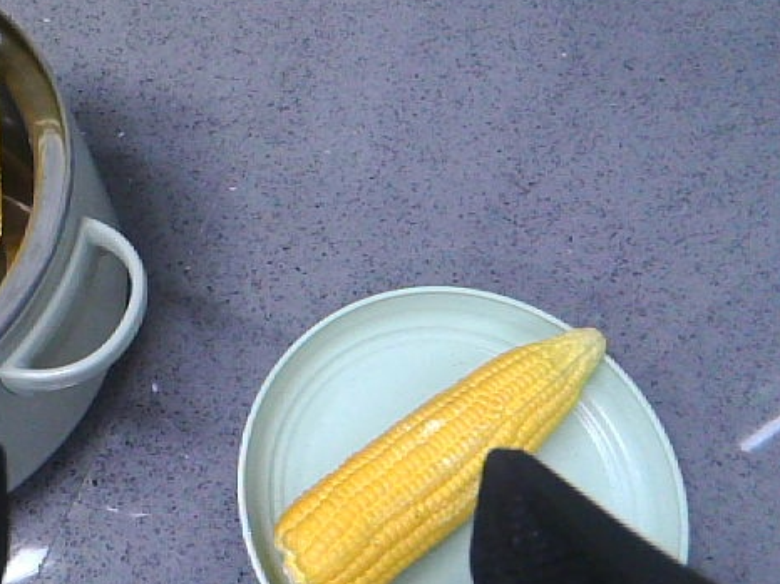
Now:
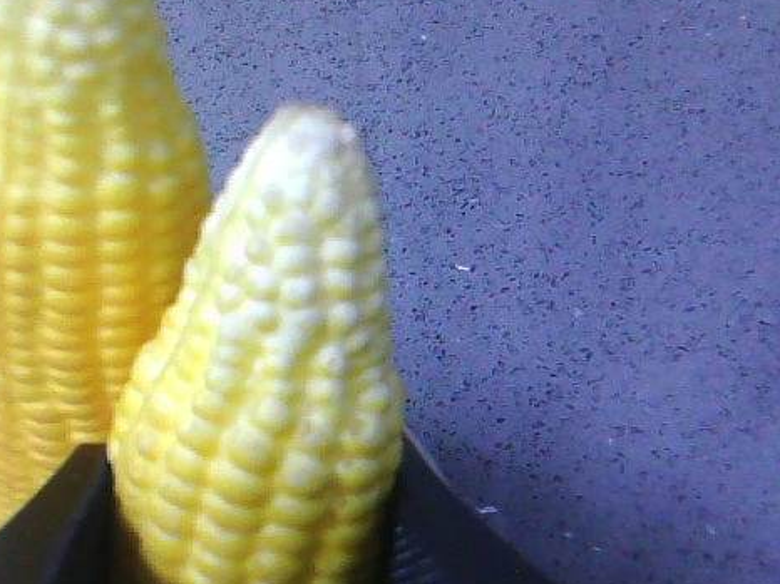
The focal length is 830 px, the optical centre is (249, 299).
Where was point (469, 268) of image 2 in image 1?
[50, 20]
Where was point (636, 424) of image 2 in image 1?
[149, 78]
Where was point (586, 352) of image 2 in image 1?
[120, 50]
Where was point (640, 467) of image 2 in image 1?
[152, 97]
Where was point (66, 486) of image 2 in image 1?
on the gripper
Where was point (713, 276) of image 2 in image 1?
[179, 1]
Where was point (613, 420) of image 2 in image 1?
[137, 79]
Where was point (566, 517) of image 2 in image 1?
[119, 128]
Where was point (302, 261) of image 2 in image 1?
out of view
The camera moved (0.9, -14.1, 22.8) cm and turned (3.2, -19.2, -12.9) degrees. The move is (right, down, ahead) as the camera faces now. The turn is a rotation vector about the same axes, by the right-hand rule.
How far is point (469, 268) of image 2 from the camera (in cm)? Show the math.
Same point in image 1: (50, 20)
Lens distortion: small
Corrected for the turn = (50, 20) rotated by (-3.2, 19.2, 12.9) degrees = (391, 68)
Parallax in y = 68 − 268 = -200 px
Pixels from centre = 68 − 299 = -231 px
Depth = (focal length × move down − pixels from centre × move ahead) ÷ parallax = (830 × (-14.1) − (-231) × 22.8) ÷ (-200) = (-11703 − (-5266.8)) ÷ (-200) = -6436.2 ÷ (-200) = 32.2 cm
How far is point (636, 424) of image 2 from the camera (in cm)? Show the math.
Same point in image 1: (149, 78)
Lens distortion: small
Corrected for the turn = (149, 78) rotated by (-3.2, 19.2, 12.9) degrees = (476, 137)
Parallax in y = 137 − 424 = -287 px
Pixels from centre = 137 − 299 = -162 px
Depth = (focal length × move down − pixels from centre × move ahead) ÷ parallax = (830 × (-14.1) − (-162) × 22.8) ÷ (-287) = (-11703 − (-3693.6)) ÷ (-287) = -8009.4 ÷ (-287) = 27.9 cm
